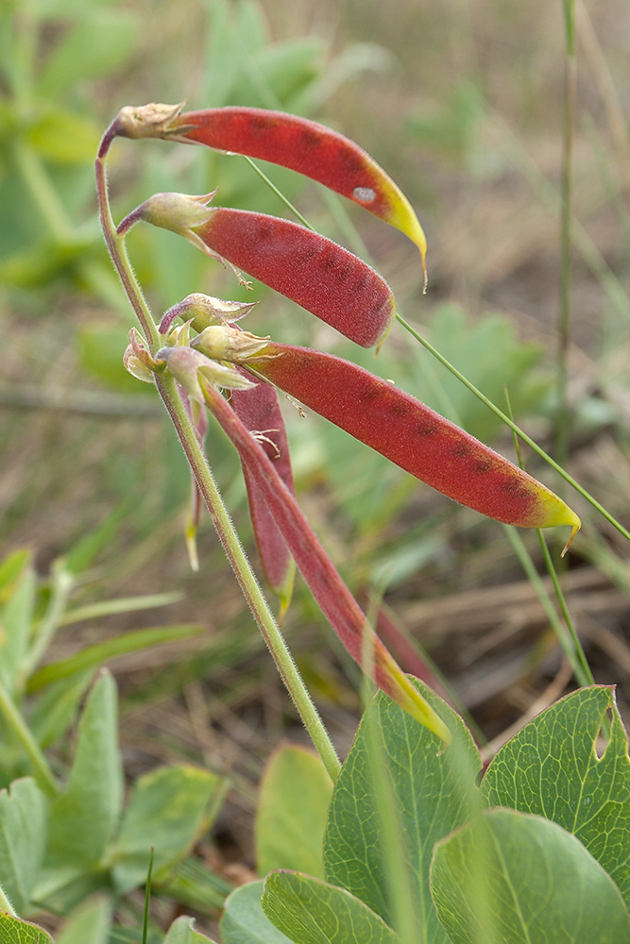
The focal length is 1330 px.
[INFO] the red seed pod at (323, 572) z-depth (m): 0.159
[INFO] camera range to the green leaf at (400, 810) (m): 0.178
[INFO] the blurred leaf at (90, 785) z-depth (m): 0.230
[INFO] the surface at (276, 811) range from camera (m): 0.214
[INFO] the hairy stem at (210, 486) z-depth (m): 0.167
[INFO] estimated depth of the surface at (324, 279) (m): 0.176
[INFO] the surface at (440, 769) range from camera (m): 0.177
